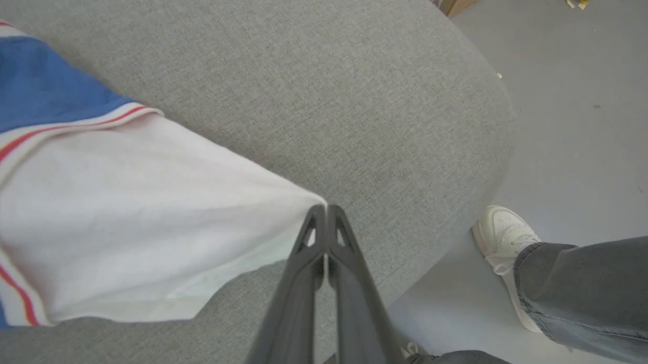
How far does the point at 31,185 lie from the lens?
0.450 ft

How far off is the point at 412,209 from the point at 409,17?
160mm

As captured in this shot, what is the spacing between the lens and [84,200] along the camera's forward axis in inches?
5.57

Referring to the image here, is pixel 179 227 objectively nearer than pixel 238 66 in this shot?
Yes

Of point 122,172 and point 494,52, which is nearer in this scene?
point 122,172

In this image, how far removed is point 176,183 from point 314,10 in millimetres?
165

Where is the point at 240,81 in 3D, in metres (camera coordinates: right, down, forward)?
(-0.056, -0.067, 0.172)

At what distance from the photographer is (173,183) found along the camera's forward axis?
0.15 metres

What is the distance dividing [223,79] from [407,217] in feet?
0.51

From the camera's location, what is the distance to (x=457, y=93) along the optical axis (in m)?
0.21

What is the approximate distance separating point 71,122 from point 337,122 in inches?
6.24

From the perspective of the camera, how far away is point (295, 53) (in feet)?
0.61

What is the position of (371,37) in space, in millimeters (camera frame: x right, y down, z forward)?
(36, -113, 201)

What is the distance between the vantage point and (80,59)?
162 mm

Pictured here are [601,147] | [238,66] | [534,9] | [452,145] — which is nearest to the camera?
[238,66]

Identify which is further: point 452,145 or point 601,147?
point 601,147

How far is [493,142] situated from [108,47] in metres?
0.29

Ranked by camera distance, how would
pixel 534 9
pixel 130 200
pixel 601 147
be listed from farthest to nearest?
1. pixel 534 9
2. pixel 601 147
3. pixel 130 200

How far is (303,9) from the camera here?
20.1cm

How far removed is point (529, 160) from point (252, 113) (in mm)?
657

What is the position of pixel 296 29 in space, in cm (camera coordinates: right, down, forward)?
(-2.1, -11.5, 19.3)

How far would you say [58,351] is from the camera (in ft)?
0.45

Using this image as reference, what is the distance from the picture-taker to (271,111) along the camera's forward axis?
6.65 inches
